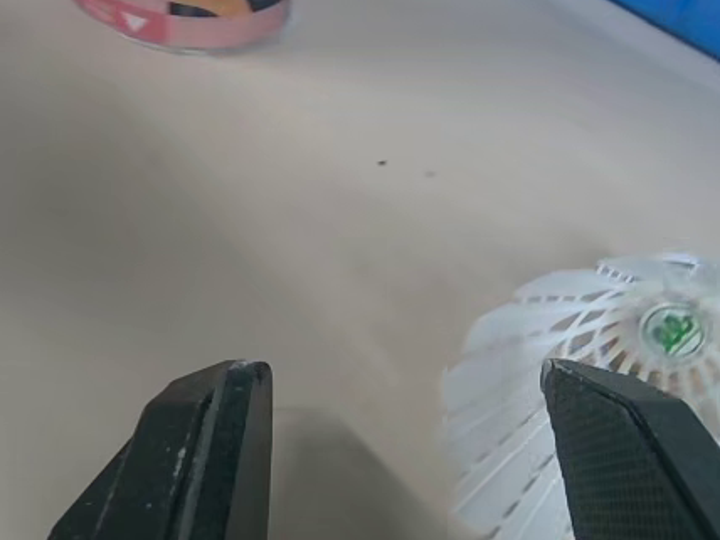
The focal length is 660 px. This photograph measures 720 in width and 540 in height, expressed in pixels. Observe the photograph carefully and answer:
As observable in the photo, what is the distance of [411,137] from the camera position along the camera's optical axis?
186mm

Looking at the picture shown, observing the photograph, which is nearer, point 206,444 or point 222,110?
point 206,444

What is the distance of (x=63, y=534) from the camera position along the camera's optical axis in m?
0.06

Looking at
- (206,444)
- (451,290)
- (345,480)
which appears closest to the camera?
(206,444)

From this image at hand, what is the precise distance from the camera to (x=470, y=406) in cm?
12.0

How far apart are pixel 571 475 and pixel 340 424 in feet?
0.12

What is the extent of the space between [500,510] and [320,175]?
0.295ft

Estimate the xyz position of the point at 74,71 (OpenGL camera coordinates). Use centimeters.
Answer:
(-7.3, 5.0, -16.9)

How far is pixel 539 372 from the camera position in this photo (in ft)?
0.43

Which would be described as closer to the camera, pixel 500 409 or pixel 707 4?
pixel 500 409

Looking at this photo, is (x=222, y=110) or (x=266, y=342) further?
(x=222, y=110)

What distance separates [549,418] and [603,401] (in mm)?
40

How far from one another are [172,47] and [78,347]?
0.344ft

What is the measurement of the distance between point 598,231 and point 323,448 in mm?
103

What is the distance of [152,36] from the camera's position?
0.18 m

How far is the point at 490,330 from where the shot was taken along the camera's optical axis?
136 mm

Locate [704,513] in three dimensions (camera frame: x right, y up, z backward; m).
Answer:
(0.033, -0.023, -0.061)

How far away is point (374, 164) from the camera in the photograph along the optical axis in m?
0.17

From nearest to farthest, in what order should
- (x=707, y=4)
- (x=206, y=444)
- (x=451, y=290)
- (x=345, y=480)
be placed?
(x=206, y=444) < (x=345, y=480) < (x=451, y=290) < (x=707, y=4)

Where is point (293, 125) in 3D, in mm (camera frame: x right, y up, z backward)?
(-18, 38, -176)

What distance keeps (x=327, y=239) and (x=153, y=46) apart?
82 mm

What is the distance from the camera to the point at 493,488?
0.359 feet

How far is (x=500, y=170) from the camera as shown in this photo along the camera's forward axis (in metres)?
0.18
